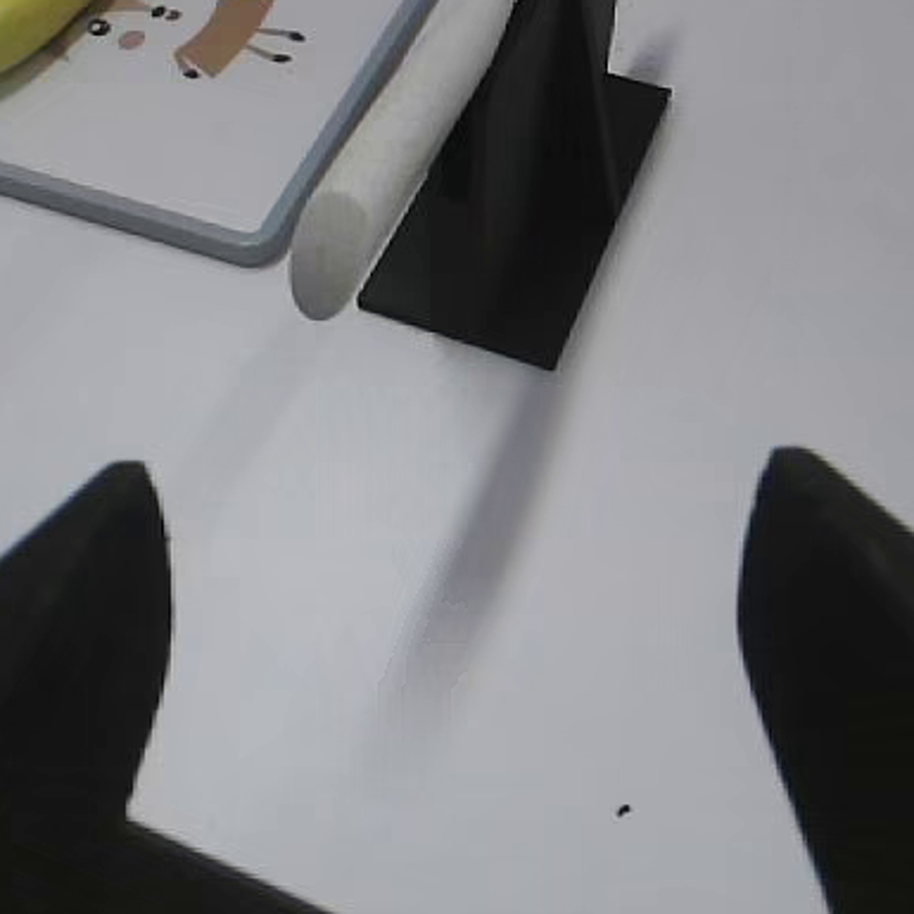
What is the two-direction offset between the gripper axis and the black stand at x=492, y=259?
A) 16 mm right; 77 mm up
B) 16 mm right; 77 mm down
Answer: B
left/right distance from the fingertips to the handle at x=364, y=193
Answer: 19 mm left
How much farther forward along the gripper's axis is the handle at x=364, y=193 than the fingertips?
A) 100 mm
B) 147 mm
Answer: B
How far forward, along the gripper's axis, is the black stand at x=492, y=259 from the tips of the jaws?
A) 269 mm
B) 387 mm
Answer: A
